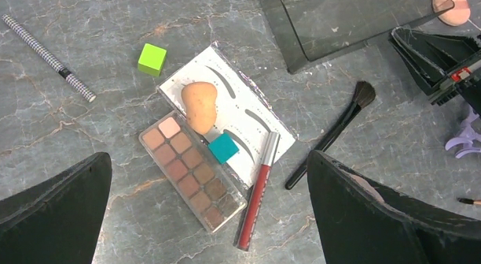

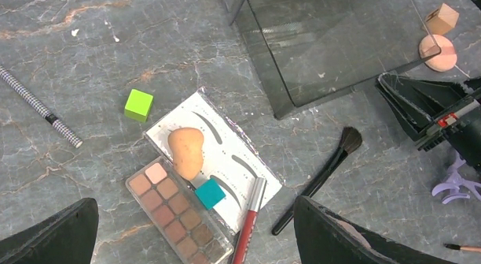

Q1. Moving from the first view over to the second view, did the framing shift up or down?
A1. up

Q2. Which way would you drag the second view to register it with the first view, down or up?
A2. up

